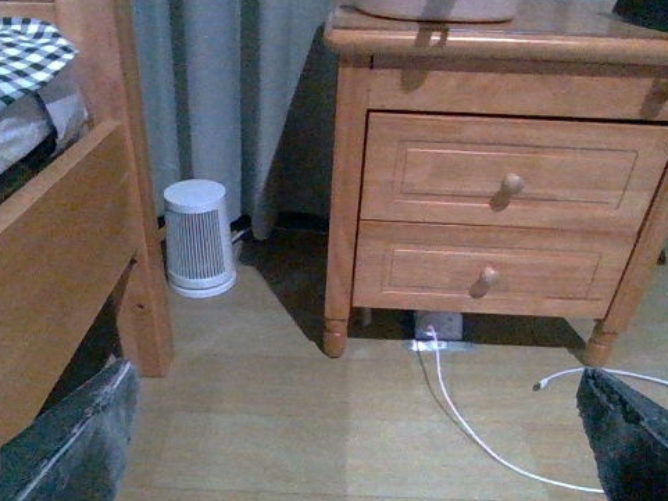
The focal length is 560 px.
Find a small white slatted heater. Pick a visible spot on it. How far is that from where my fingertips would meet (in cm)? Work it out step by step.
Where the fingertips would meet: pixel (356, 383), depth ≈ 10.2 cm
Small white slatted heater: pixel (202, 272), depth ≈ 99.5 cm
Ahead = object depth - fingertip depth = 99.5 - 10.2 = 89.3 cm
Right of the fingertips ≈ -19.9 cm
Down from the fingertips ≈ -1.0 cm
Straight-line distance = sqrt(ahead^2 + right^2 + down^2) = sqrt(89.3^2 + (-19.9)^2 + (-1.0)^2) = 91.5 cm
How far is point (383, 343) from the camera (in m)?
0.93
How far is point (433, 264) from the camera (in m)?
0.80
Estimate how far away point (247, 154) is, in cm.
111.8
